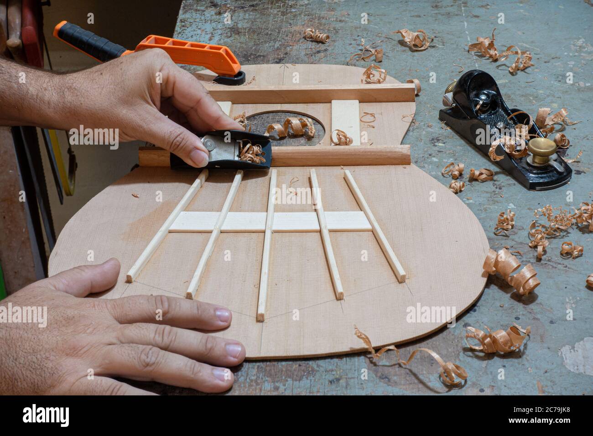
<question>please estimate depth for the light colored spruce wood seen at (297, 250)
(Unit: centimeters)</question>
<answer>Estimated at 69.9 centimeters.</answer>
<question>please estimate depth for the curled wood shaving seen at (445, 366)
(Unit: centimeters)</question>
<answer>Estimated at 60.7 centimeters.</answer>
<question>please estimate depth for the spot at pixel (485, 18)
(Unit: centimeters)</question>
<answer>Estimated at 105.2 centimeters.</answer>
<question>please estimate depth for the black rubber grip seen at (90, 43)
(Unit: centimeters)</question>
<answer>Estimated at 89.9 centimeters.</answer>
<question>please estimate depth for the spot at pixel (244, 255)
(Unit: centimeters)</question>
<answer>Estimated at 69.6 centimeters.</answer>
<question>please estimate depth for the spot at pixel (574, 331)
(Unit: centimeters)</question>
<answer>Estimated at 63.4 centimeters.</answer>
